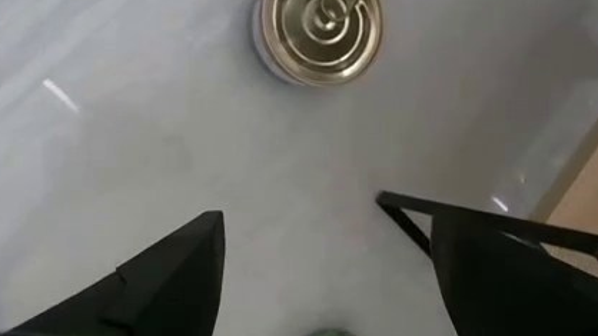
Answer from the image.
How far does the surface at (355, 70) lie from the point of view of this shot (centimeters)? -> About 30.4 centimeters.
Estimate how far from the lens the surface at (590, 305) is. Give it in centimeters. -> About 6.4 centimeters.
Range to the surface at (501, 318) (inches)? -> About 3.1 inches.
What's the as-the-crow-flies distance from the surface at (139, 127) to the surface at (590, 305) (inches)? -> About 11.0 inches.
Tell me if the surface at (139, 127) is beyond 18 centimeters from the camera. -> Yes.
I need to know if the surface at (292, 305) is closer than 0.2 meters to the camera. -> No.
